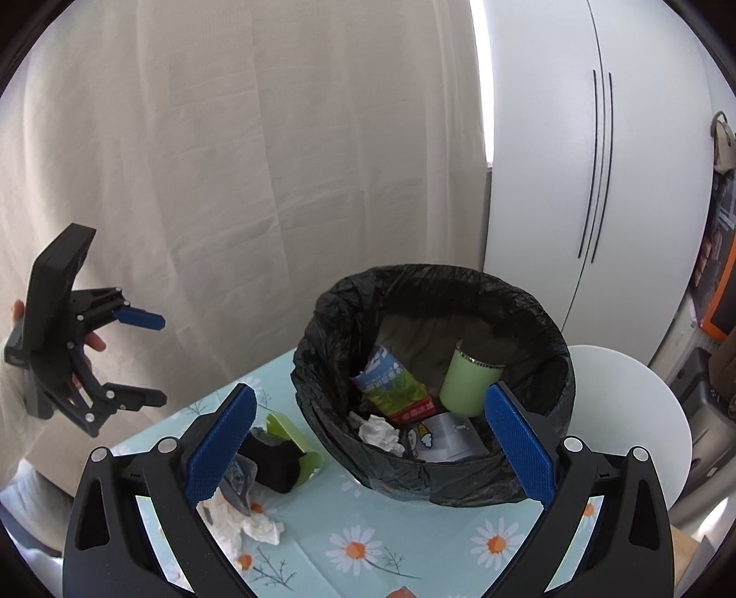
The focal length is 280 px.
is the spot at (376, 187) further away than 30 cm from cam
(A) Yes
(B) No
(A) Yes
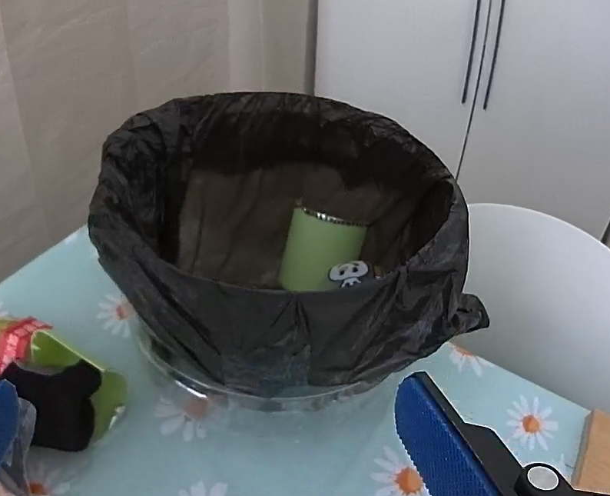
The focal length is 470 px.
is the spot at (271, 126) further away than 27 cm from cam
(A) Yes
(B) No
(A) Yes
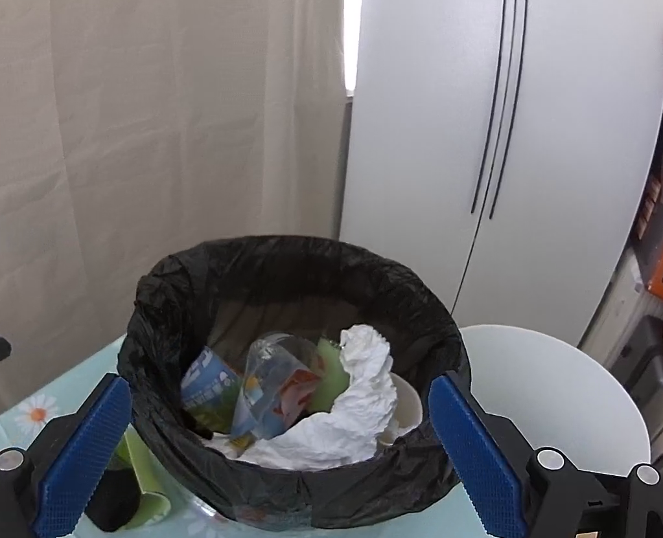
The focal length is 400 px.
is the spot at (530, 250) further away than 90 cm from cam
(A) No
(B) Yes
(B) Yes
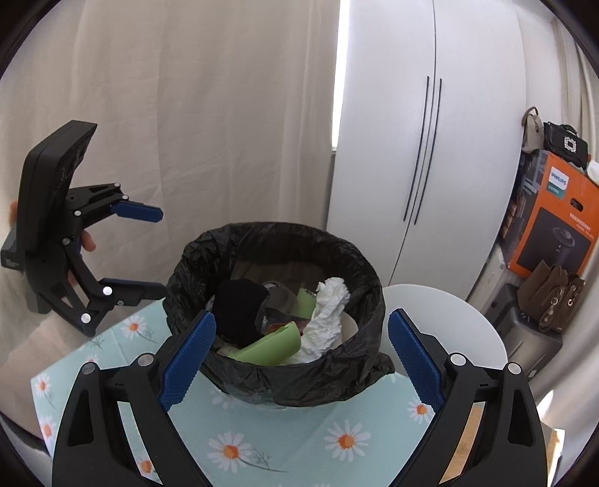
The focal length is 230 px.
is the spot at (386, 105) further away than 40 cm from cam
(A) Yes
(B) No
(A) Yes
